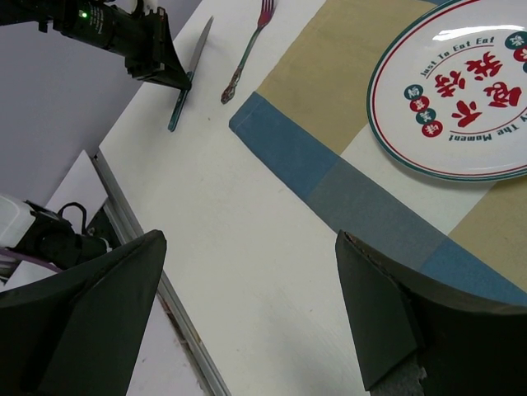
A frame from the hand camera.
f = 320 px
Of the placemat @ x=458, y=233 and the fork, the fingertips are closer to the placemat.
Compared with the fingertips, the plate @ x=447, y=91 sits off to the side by 18.9 cm to the right.
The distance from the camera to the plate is 32.0 cm.
